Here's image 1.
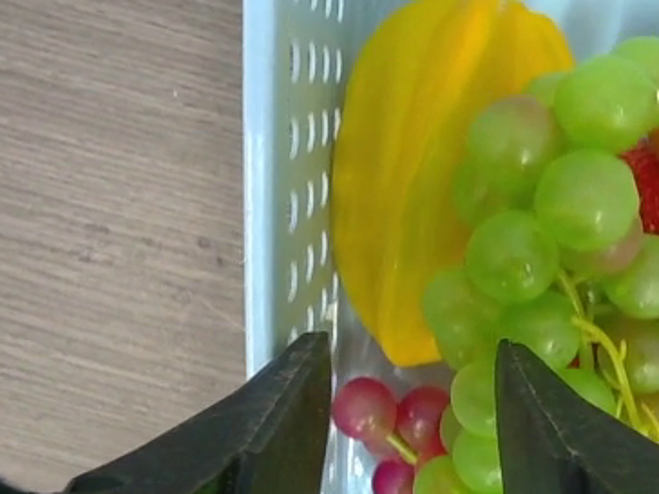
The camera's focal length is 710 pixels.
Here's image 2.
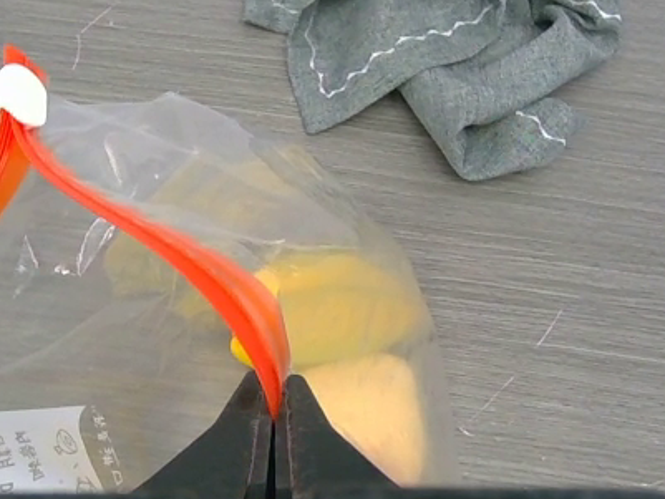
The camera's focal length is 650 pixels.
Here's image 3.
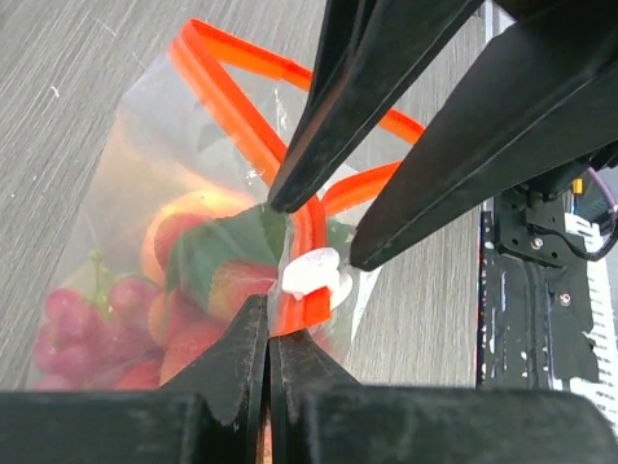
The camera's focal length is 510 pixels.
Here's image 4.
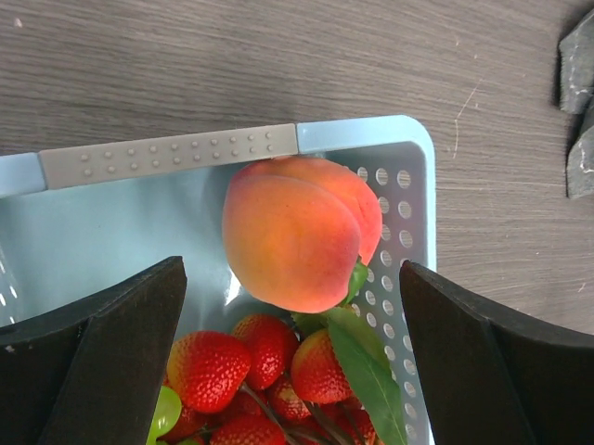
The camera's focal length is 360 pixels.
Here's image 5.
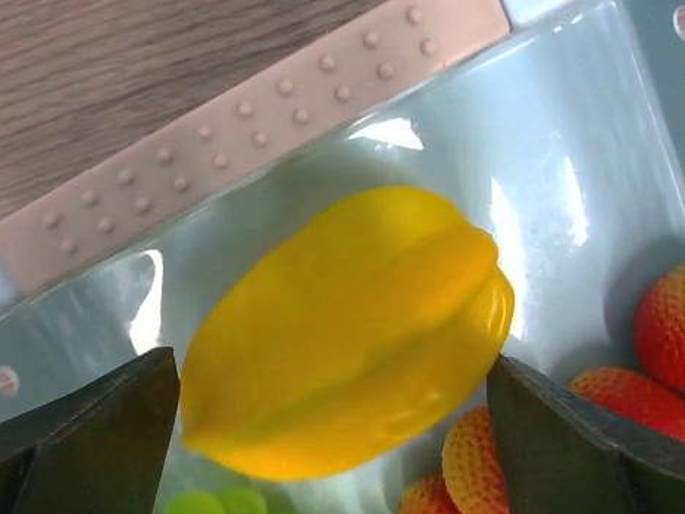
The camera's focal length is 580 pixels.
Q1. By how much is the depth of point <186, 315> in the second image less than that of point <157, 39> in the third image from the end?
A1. 11.5cm

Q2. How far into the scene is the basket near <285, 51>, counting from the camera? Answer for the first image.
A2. ~13.3cm

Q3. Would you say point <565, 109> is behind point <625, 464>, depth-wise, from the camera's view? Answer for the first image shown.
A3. yes

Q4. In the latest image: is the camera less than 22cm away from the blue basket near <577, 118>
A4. yes

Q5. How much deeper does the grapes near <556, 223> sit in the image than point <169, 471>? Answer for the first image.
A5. ~4.3cm

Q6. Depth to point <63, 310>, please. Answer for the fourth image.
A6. ~9.0cm

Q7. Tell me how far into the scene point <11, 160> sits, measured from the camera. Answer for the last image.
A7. ~15.9cm

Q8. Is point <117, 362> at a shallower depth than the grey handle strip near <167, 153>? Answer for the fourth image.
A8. yes

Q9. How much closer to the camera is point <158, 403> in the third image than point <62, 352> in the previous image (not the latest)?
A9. 3.7cm

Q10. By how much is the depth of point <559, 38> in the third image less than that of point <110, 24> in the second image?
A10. 34.2cm

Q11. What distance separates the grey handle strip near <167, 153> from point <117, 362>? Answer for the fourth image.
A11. ~6.1cm

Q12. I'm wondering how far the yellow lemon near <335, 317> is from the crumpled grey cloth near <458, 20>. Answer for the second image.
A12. ~22.1cm

